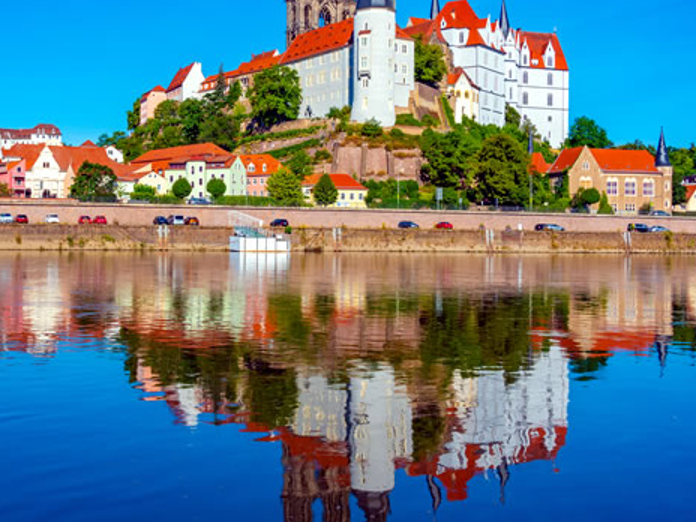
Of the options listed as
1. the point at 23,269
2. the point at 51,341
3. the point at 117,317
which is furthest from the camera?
the point at 23,269

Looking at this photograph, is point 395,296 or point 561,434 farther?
point 395,296

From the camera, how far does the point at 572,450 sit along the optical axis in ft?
53.4

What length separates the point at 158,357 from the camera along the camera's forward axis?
954 inches

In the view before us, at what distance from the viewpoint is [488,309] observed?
128ft

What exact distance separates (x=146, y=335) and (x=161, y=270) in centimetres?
3218

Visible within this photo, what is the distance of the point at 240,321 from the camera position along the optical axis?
106 feet

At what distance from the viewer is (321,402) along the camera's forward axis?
18.9 metres

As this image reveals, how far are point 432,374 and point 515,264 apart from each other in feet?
189

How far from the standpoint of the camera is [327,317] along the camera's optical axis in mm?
34484

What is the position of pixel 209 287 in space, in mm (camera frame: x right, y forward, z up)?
(-6285, 46942, -1202)

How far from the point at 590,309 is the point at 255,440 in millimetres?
26664

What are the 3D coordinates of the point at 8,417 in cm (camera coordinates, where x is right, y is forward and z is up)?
(-566, 1703, -263)

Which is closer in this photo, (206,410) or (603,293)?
(206,410)

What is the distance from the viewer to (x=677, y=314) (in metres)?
39.7

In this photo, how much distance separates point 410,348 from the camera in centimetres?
2683

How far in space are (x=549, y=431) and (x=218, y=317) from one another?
58.3ft

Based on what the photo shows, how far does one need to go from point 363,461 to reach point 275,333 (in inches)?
580

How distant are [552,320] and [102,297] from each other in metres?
17.1

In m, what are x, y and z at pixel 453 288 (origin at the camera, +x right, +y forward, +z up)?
(4.97, 50.24, -1.30)

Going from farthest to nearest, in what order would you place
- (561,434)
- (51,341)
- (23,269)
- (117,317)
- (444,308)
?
(23,269) > (444,308) > (117,317) > (51,341) > (561,434)

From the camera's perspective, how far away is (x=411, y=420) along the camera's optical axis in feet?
57.8

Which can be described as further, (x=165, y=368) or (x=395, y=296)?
(x=395, y=296)
